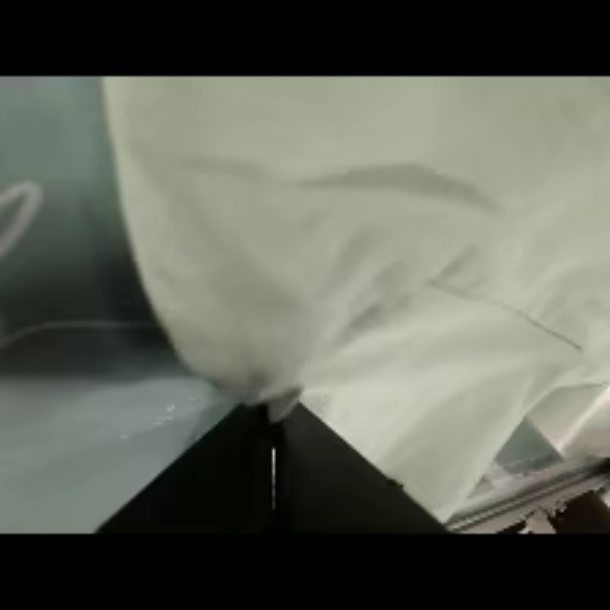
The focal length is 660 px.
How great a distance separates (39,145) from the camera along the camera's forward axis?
3.92 inches

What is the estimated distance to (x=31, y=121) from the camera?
0.097 m

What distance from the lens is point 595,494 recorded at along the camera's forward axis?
2.183ft
